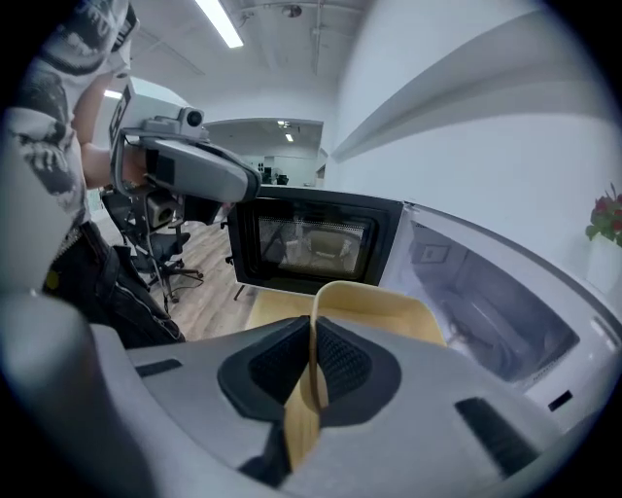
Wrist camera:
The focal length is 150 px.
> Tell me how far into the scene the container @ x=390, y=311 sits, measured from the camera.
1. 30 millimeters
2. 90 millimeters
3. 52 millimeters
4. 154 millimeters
4.
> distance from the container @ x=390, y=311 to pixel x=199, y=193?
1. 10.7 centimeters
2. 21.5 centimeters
2.
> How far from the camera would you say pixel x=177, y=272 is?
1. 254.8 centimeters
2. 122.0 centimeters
2.
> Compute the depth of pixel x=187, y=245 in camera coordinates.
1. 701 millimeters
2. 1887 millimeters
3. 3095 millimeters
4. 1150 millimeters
2.
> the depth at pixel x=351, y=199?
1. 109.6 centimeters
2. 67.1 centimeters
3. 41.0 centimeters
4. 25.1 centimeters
4.
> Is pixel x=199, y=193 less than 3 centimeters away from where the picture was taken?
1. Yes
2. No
2.
